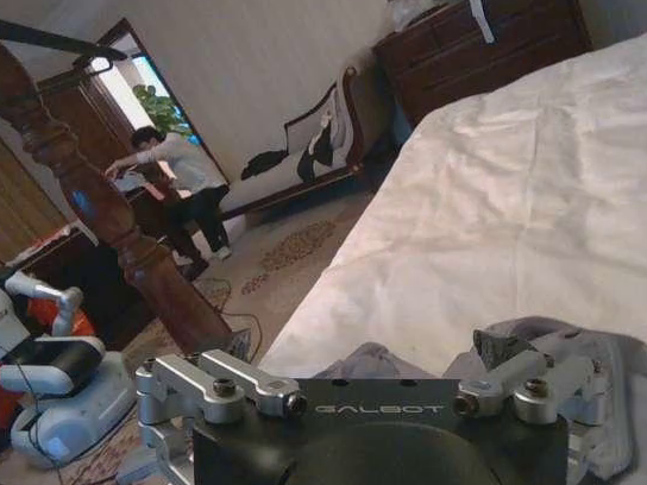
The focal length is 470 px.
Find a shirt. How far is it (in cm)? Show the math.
Pixel: (196, 171)
Edge pixels: (156, 146), (217, 185)
Span in the image = √((217 − 156)² + (185 − 146)²) = 72 px
Actual span ≈ 55.8 cm
Depth = focal length × actual span ÷ span in the image = 470 × 55.8 ÷ 72 = 364.2 cm
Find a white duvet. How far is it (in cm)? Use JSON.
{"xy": [561, 195], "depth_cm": 72.8}
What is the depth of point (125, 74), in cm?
471.7
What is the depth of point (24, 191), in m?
4.720
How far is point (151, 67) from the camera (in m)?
4.321
